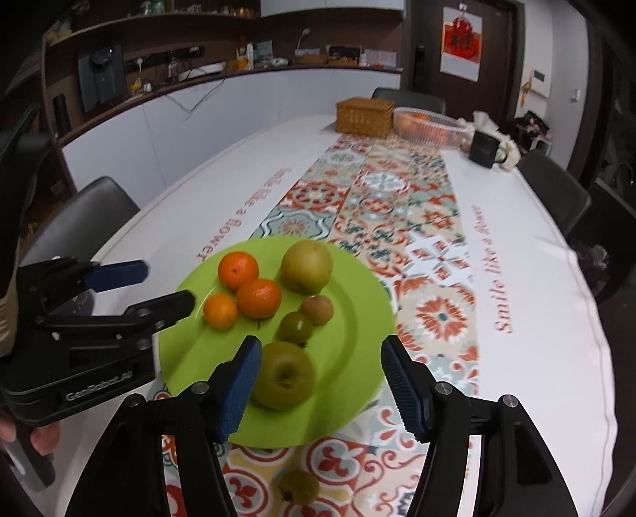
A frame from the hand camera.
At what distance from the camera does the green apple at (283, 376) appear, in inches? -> I'd say 6.1 inches.
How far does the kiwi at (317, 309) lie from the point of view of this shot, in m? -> Estimated at 0.207 meters.
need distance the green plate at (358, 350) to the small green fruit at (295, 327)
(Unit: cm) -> Straight line: 5.5 centimeters.
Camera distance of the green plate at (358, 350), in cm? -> I'd estimate 19.4 centimeters.
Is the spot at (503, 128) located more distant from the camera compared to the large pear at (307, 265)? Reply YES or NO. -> YES
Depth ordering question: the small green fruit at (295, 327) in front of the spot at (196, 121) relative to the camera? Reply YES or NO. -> YES
